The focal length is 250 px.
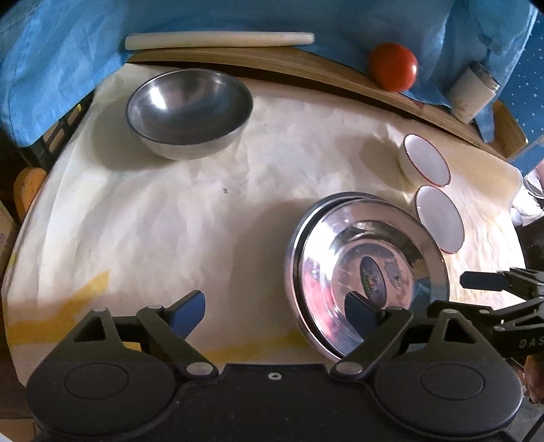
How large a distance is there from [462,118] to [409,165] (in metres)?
0.191

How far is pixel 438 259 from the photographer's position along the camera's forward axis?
0.717 feet

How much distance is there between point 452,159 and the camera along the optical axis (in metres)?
0.350

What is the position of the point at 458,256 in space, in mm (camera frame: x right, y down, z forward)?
(247, 30, 272)

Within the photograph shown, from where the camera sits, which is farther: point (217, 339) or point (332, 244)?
point (332, 244)

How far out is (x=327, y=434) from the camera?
0.038 metres

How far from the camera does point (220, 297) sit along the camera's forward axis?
19.2cm

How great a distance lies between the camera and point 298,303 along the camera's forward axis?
0.174 meters

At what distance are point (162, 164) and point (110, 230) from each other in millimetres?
84

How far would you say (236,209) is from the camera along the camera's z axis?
0.228 meters

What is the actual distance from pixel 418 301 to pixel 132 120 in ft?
1.061

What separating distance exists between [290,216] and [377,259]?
9.3 centimetres

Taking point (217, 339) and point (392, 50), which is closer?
point (217, 339)

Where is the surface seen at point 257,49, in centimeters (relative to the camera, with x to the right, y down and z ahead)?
(-1.9, -22.8, 25.6)

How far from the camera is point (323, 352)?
0.539ft

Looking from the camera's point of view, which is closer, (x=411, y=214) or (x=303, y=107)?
(x=411, y=214)

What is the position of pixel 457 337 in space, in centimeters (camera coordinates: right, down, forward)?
(7.0, 4.0, 7.2)

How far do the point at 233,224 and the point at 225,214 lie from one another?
0.011 meters

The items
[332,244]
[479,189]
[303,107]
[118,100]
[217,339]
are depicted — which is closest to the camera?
[217,339]

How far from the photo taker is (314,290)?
0.192 meters

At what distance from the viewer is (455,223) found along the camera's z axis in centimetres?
26.1

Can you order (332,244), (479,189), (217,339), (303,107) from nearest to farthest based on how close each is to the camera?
1. (217,339)
2. (332,244)
3. (303,107)
4. (479,189)

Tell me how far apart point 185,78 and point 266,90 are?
117 mm
